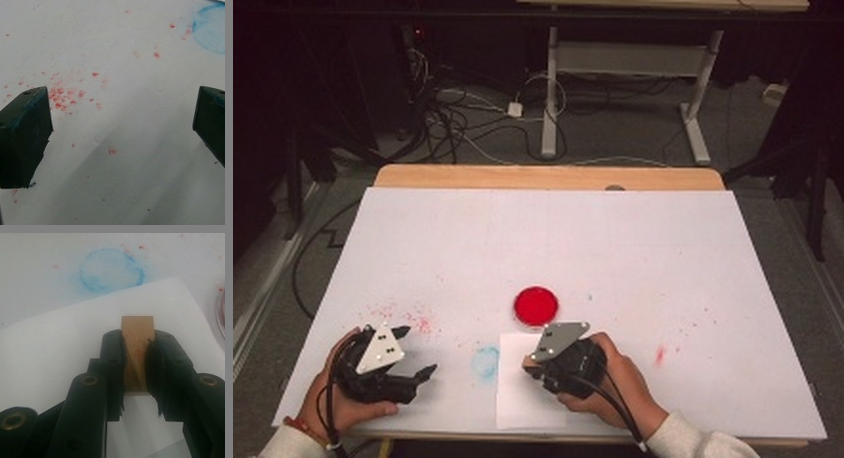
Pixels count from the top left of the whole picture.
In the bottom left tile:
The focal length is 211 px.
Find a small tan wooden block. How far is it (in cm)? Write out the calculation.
Pixel: (137, 350)
Edges: (138, 316), (138, 392)
Size in pixels = 392 − 316 = 76 px
Real size ≈ 3.7 cm
Depth = focal length × real size / size in pixels = 211 × 3.7 / 76 = 10.3 cm
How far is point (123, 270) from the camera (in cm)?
16.2
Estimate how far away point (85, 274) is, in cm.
15.7
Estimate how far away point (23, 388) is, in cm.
12.1
